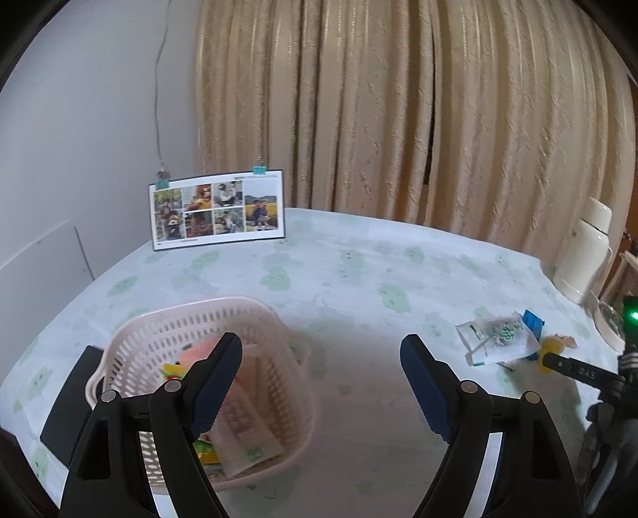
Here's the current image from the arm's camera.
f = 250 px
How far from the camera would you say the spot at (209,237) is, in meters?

approximately 0.460 m

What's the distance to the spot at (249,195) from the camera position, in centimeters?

approximately 46.2 cm

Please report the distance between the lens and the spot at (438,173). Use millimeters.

approximately 833 mm

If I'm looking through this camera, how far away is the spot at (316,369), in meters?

approximately 0.240 m

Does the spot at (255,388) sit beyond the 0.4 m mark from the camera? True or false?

false

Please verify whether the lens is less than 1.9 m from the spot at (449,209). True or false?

true

